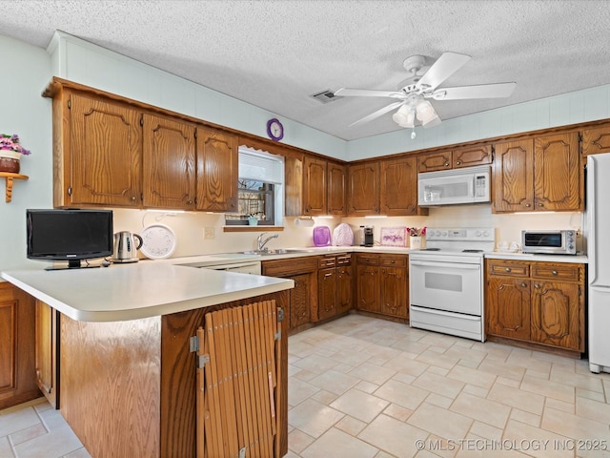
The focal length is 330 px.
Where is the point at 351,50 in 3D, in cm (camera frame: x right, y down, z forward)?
(34, -132, 243)

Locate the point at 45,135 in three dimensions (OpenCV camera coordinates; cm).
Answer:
(-192, -69, 242)

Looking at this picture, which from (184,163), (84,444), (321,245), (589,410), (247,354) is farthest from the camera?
(321,245)

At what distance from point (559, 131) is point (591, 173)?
0.75 m

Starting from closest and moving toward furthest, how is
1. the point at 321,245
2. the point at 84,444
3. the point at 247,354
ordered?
the point at 247,354 < the point at 84,444 < the point at 321,245

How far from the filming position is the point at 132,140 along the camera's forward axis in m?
2.56

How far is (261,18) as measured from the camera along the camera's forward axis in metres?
2.08

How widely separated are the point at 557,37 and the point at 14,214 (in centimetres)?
396

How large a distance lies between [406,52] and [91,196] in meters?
2.53

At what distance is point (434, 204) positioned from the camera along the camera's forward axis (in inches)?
158

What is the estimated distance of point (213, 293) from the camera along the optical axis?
1.28 meters

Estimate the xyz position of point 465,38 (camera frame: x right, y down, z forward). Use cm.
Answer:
(111, -132, 227)

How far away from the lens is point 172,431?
46.6 inches

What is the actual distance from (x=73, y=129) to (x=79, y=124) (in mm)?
52

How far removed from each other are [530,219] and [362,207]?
2.00 meters

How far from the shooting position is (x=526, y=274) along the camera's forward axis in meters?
3.18

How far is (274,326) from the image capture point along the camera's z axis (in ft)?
5.06

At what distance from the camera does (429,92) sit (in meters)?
2.41

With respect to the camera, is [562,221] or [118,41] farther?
[562,221]

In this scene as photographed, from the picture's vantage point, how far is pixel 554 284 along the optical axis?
9.96 feet

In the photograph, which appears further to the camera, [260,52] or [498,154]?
[498,154]

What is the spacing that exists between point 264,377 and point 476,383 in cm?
187
